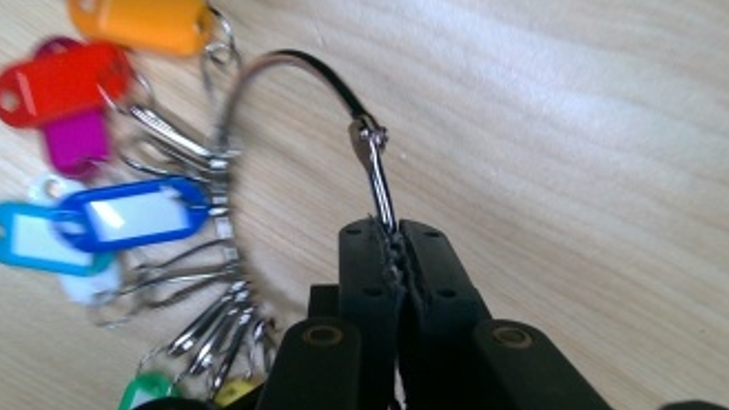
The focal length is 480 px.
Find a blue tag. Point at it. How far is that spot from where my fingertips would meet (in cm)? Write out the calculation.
Where the fingertips would meet: pixel (387, 271), depth ≈ 11.2 cm
Blue tag: pixel (109, 218), depth ≈ 16.3 cm
Forward = object depth − fingertip depth = 16.3 − 11.2 = 5.1 cm
Right of the fingertips ≈ -9.0 cm
Down from the fingertips ≈ -1.5 cm
Total distance = √(forward² + right² + down²) = √(5.1² + (-9.0)² + (-1.5)²) = 10.5 cm
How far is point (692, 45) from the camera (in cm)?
17.2
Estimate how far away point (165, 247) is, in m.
0.173
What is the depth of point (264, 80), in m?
0.169
